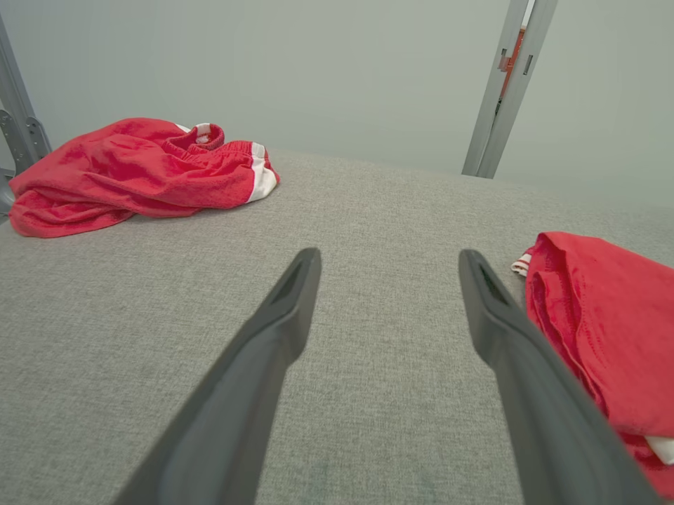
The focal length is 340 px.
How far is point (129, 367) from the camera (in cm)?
18.1
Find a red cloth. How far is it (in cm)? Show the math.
Pixel: (146, 167)
Edges: (13, 190), (264, 150)
Span in pixels = √((264 - 13)² + (190 - 150)²) = 254 px
Real span ≈ 22.1 cm
Depth = focal length × real span / span in pixels = 340 × 22.1 / 254 = 29.6 cm
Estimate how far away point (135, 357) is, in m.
0.185
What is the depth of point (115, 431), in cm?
15.7
